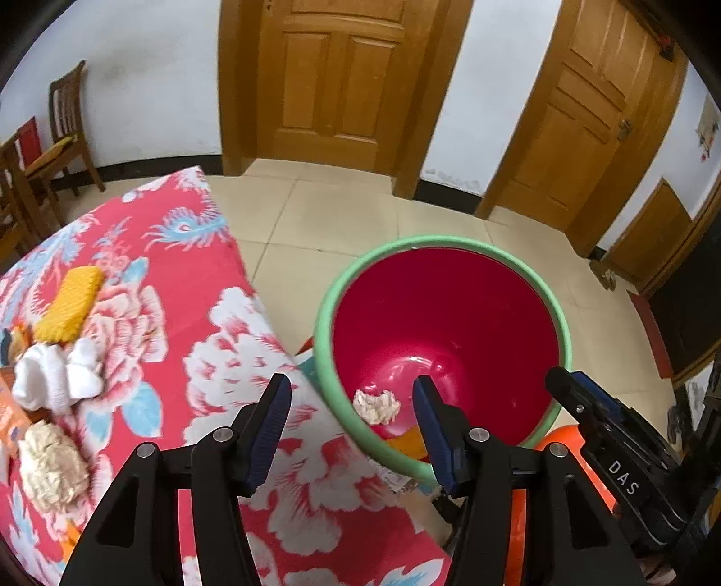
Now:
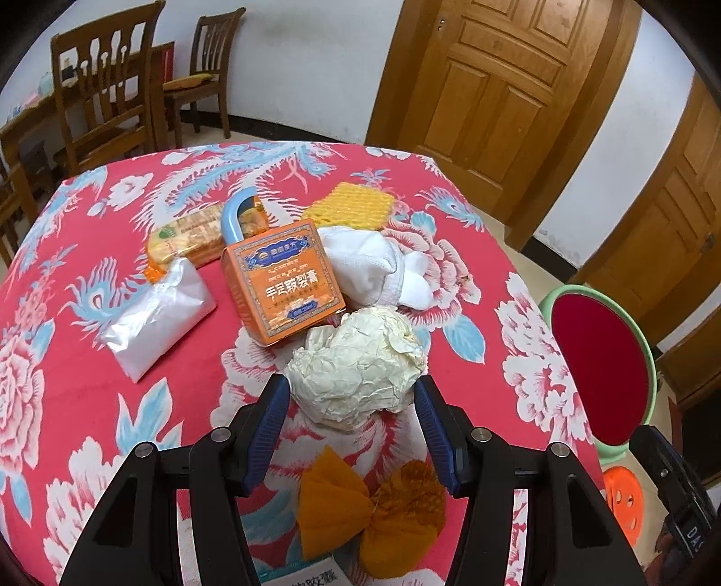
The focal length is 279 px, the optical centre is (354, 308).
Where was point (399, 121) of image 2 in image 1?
[251, 112]
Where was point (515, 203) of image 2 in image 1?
[395, 150]
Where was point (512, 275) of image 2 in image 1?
[227, 293]
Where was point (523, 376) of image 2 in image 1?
hidden
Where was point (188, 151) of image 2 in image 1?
[8, 275]
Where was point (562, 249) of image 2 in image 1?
[457, 182]
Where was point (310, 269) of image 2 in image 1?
[7, 406]
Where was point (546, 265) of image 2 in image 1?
[446, 203]
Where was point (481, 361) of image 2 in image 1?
[157, 434]
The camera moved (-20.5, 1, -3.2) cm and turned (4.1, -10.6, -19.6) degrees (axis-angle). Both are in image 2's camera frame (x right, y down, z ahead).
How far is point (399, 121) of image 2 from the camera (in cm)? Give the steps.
Match in image 1: (251, 112)
Lens distortion: too large to triangulate
Estimated depth ≈ 123.2 cm
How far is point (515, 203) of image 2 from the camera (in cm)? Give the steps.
Match in image 1: (395, 150)
Lens distortion: too large to triangulate
Estimated depth ≈ 129.1 cm
